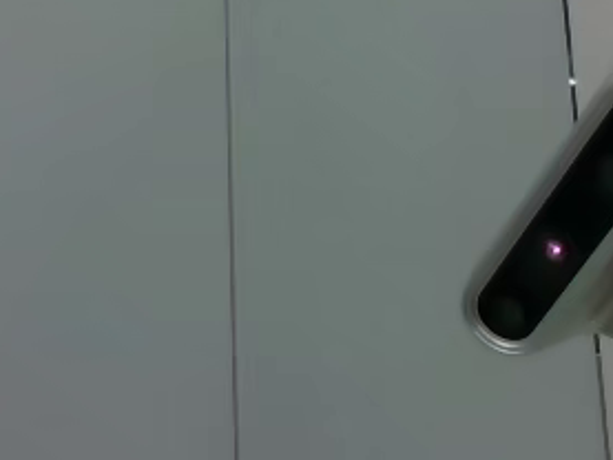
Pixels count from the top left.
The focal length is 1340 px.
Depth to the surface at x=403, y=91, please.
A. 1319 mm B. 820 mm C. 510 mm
B
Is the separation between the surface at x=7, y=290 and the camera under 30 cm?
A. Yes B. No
B
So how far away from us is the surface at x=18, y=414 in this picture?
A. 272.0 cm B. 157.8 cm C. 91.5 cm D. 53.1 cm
D
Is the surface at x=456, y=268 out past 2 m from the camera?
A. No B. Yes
A
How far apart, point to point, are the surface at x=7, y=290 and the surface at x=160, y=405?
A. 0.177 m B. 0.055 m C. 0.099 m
C
